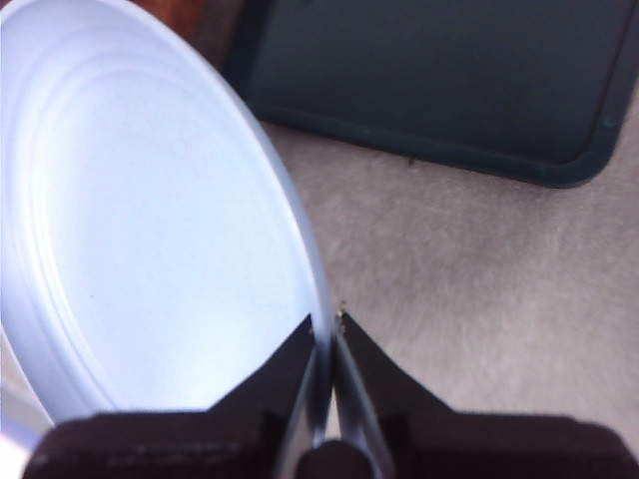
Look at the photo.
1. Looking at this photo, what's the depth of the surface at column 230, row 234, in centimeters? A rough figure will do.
about 15 cm
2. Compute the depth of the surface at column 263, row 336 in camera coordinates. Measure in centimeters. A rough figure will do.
about 15 cm
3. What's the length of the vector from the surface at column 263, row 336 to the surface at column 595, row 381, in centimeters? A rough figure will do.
about 19 cm
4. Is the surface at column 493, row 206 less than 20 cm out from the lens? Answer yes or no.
no
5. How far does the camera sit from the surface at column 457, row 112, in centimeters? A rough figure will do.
about 28 cm
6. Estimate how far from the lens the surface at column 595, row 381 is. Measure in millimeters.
about 239 mm
